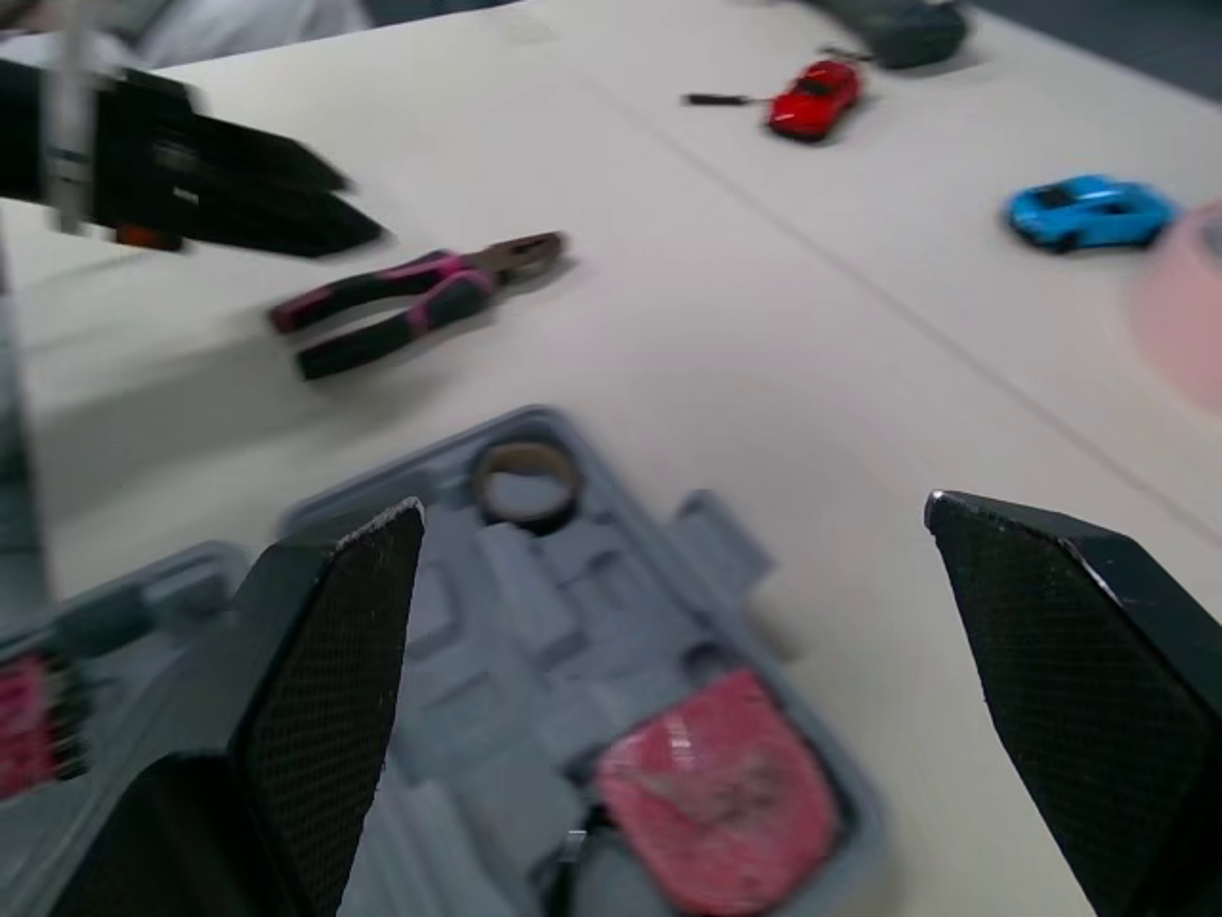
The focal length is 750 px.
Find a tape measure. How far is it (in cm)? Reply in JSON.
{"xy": [716, 803], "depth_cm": 20.5}
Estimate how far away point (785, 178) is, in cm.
47.4
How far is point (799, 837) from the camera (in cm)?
20.0
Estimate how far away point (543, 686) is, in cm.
24.2
